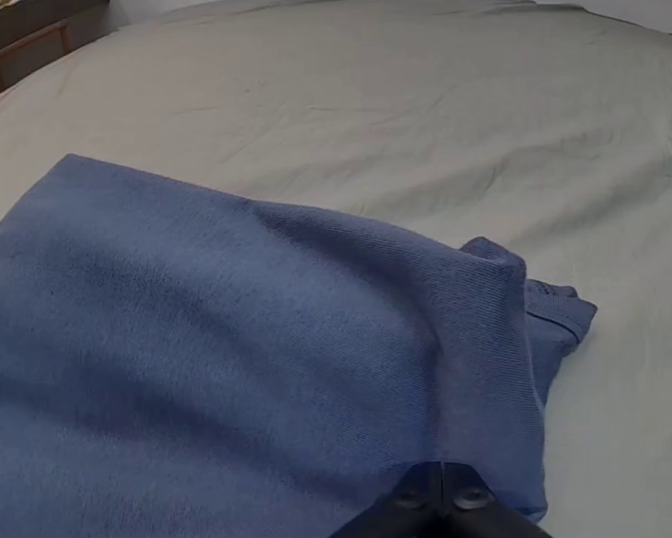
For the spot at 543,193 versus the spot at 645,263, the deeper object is the spot at 543,193.
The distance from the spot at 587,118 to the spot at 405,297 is 282 mm.
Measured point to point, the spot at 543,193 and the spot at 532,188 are 7 mm apart.
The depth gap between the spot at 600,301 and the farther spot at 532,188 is 63 mm.
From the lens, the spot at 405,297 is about 119 mm away.
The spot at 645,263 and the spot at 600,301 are 41 mm apart.
